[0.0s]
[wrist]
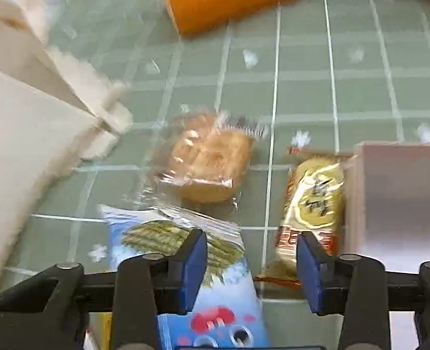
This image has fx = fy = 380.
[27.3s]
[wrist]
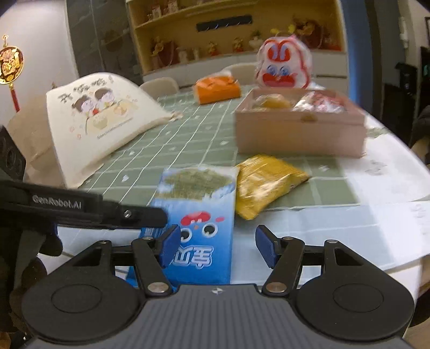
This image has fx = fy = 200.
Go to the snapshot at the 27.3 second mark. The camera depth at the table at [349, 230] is 156 mm.
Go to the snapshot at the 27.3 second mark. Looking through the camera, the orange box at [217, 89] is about 635 mm away.
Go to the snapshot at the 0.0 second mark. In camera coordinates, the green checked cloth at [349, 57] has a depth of 330 mm.
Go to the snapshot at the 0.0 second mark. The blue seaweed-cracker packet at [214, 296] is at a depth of 207 mm.
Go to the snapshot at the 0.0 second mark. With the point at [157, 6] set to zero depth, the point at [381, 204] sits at -213 mm.
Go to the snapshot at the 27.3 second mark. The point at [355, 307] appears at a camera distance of 39 mm.
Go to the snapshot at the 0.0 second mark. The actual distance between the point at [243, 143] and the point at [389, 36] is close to 197 mm.
